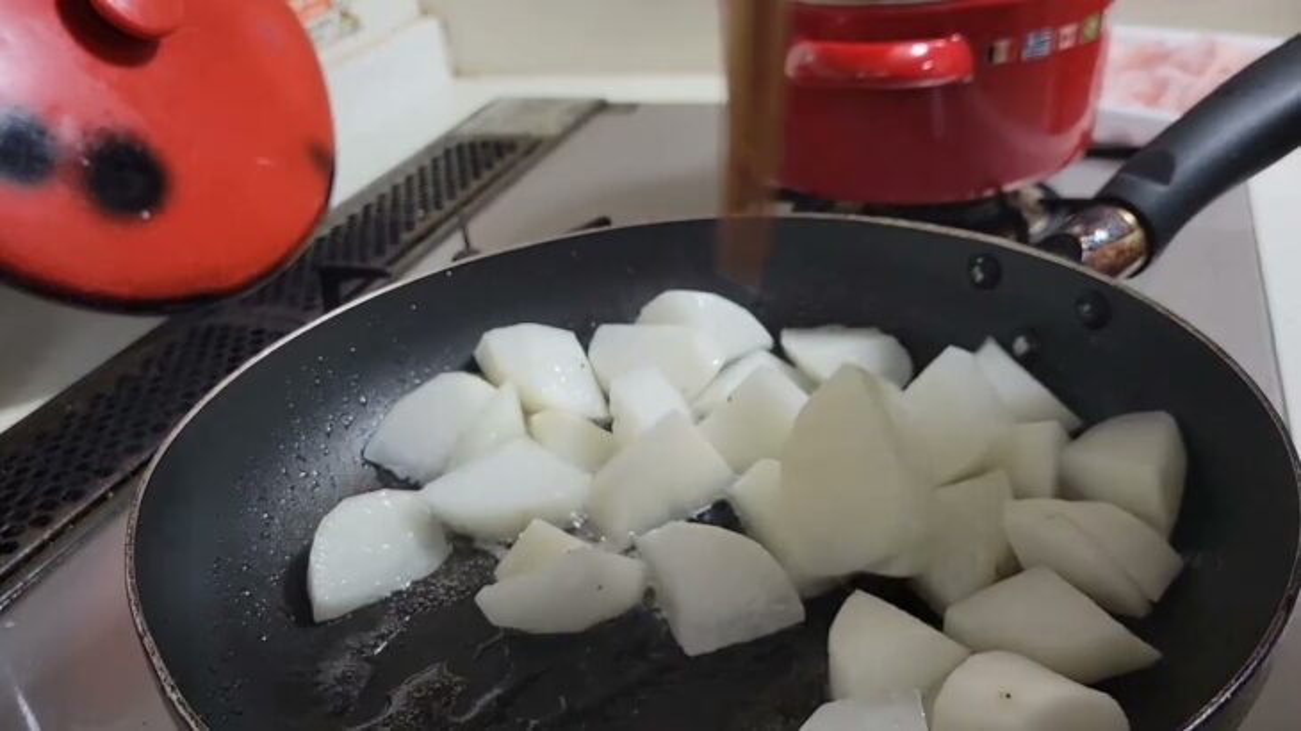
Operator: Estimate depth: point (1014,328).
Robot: 90.5 cm.
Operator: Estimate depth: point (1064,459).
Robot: 83.1 cm.
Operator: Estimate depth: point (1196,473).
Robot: 80.4 cm.
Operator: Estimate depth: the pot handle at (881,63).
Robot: 91.4 cm.
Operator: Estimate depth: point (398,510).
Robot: 84.6 cm.
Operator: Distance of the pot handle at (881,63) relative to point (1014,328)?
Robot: Roughly 14.2 cm.
